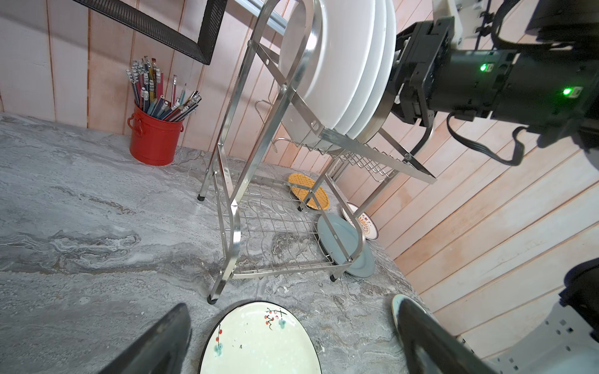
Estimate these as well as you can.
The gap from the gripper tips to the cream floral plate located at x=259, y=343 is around thirty-one centimetres.
